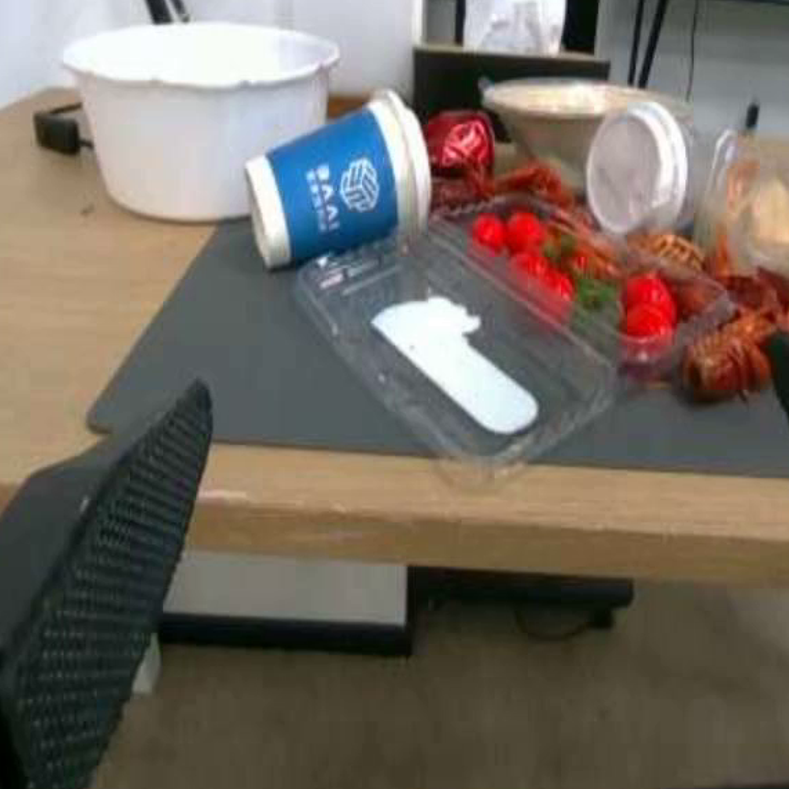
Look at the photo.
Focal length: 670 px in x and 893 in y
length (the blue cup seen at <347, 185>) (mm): 120
